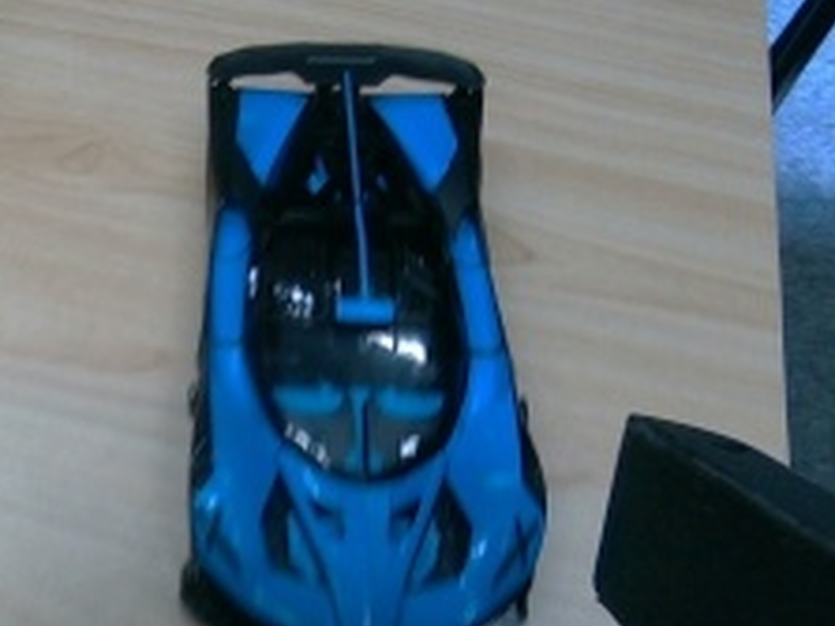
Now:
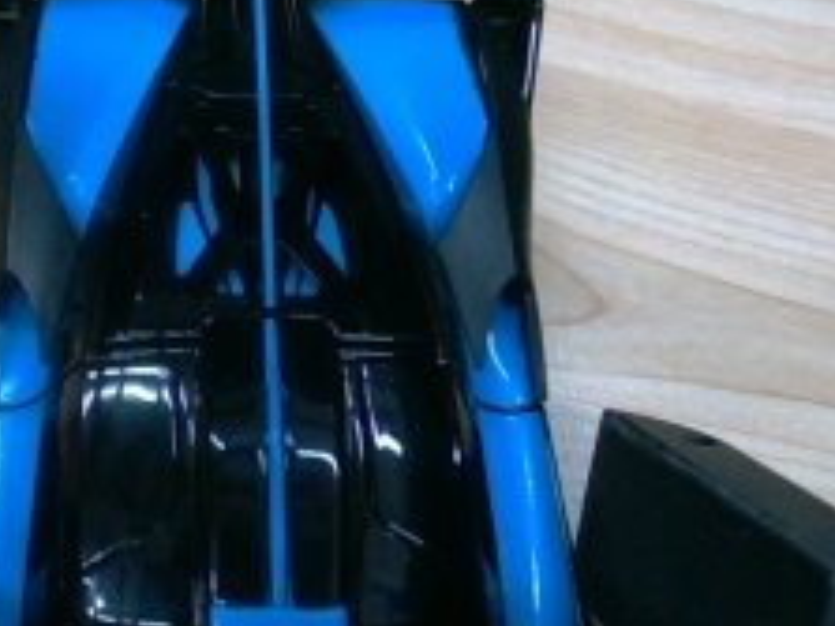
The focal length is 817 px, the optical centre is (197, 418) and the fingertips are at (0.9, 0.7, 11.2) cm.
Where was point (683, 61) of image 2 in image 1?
[580, 143]
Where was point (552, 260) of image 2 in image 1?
[504, 235]
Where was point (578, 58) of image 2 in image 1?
[521, 140]
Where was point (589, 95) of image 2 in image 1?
[527, 158]
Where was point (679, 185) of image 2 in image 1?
[574, 201]
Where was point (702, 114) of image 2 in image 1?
[588, 167]
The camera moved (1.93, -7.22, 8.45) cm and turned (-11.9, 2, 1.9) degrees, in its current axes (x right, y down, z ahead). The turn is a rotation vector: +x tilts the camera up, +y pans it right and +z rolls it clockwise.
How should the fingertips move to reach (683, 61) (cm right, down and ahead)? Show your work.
Same point in image 1: (580, 143)
Lens distortion: small
With the camera's turn undone = (580, 143) rotated by (11.9, -2, -1.9) degrees = (569, -70)
Parallax in y = -70 - 61 = -131 px
Pixels from centre = -70 - 418 = -488 px
Depth = (focal length * move down - pixels from centre * move ahead) / parallax = (817 * (-7.22) - (-488) * 8.45) / (-131) = (-5898.74 - (-4123.6)) / (-131) = -1775.14 / (-131) = 13.6 cm
Right of the camera = (x - centre x) * depth / focal length = (683 - 197) * 13.6 / 817 = 8.1 cm
Down from the camera = (y - centre y) * depth / focal length = (61 - 418) * 13.6 / 817 = -5.9 cm
From the fingertips = (right, down, depth) - fingertips = (8.1, -5.9, 13.6) - (0.9, 0.7, 11.2) = (7.2, -6.6, 2.4) cm
Between the fingers? no
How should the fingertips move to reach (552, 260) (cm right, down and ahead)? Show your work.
Same point in image 1: (504, 235)
Lens distortion: small
With the camera's turn undone = (504, 235) rotated by (11.9, -2, -1.9) degrees = (483, 38)
Parallax in y = 38 - 260 = -222 px
Pixels from centre = 38 - 418 = -380 px
Depth = (focal length * move down - pixels from centre * move ahead) / parallax = (817 * (-7.22) - (-380) * 8.45) / (-222) = (-5898.74 - (-3211)) / (-222) = -2687.74 / (-222) = 12.1 cm
Right of the camera = (x - centre x) * depth / focal length = (552 - 197) * 12.1 / 817 = 5.3 cm
Down from the camera = (y - centre y) * depth / focal length = (260 - 418) * 12.1 / 817 = -2.3 cm
From the fingertips = (right, down, depth) - fingertips = (5.3, -2.3, 12.1) - (0.9, 0.7, 11.2) = (4.4, -3.0, 0.9) cm
Between the fingers? no
